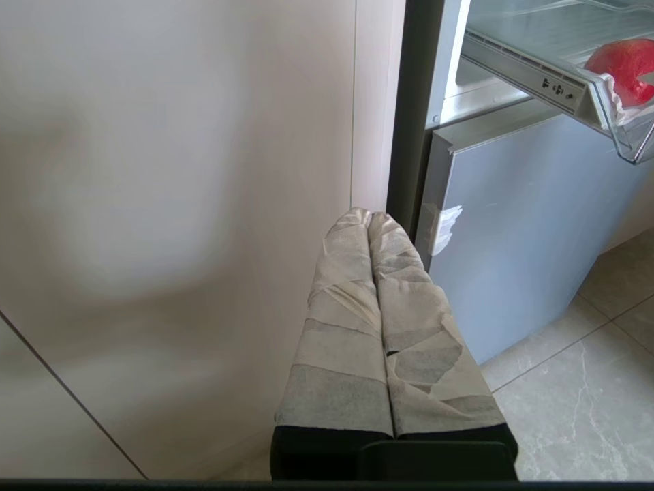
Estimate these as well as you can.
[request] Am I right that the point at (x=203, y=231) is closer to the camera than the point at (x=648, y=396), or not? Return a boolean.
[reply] true
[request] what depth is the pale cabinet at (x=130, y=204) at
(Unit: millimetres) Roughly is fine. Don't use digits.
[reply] four hundred ninety-eight millimetres
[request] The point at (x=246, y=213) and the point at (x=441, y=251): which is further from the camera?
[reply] the point at (x=441, y=251)
